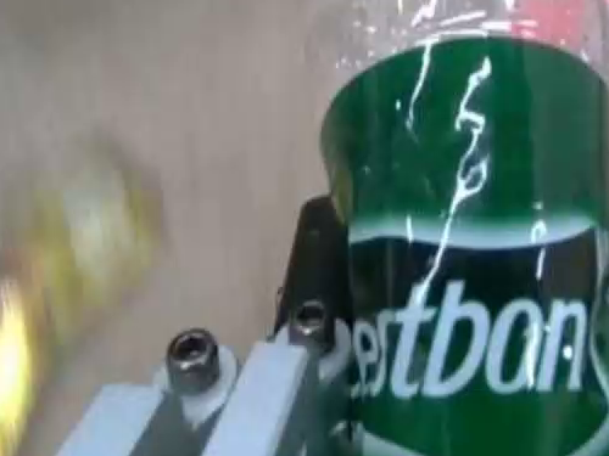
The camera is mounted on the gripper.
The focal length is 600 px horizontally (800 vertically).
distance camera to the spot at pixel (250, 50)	43 cm
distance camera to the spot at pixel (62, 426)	30 cm
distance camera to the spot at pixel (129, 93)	40 cm
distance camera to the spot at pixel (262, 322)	33 cm
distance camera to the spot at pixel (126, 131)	38 cm
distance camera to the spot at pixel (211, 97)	40 cm
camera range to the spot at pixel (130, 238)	35 cm
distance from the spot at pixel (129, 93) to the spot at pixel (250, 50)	8 cm
